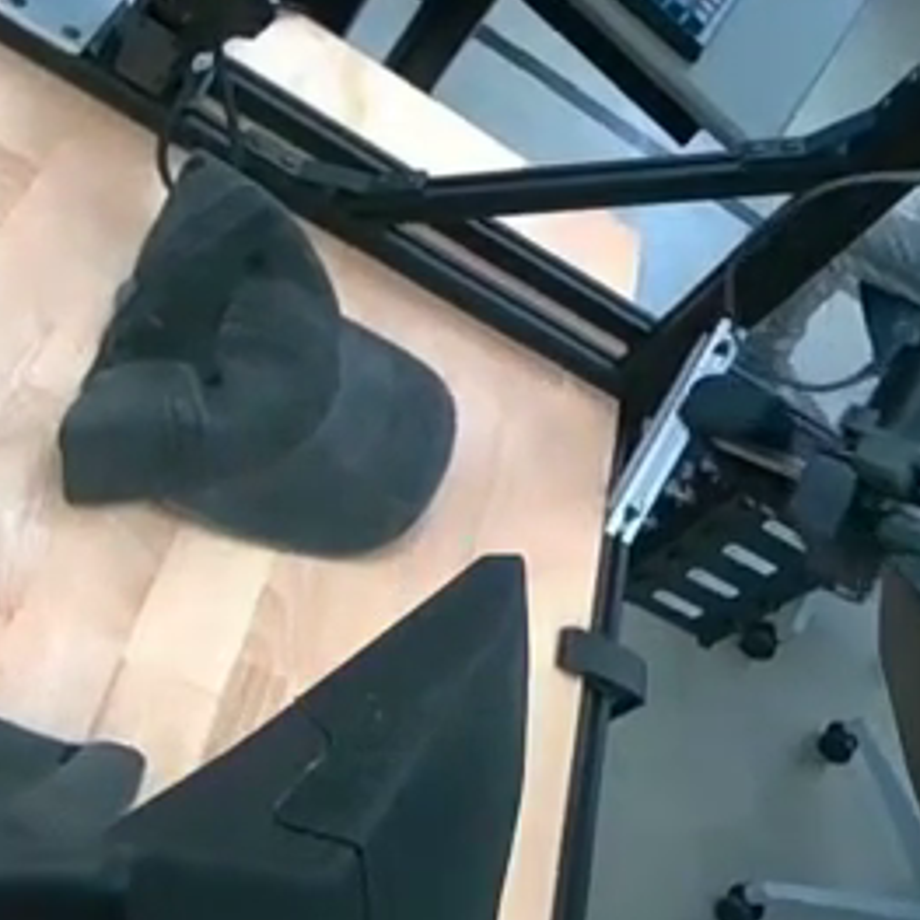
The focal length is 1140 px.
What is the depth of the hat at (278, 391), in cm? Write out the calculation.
Physical size ≈ 18.5 cm
Opposite edges: (112, 318), (445, 465)
Apparent size = √((445 - 112)² + (465 - 318)²) = 364 px
Distance from the camera = focal length × physical size / apparent size = 1140 × 18.5 / 364 = 57.9 cm
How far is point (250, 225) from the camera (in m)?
0.580
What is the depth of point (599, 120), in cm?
250.6
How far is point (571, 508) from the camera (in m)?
0.715
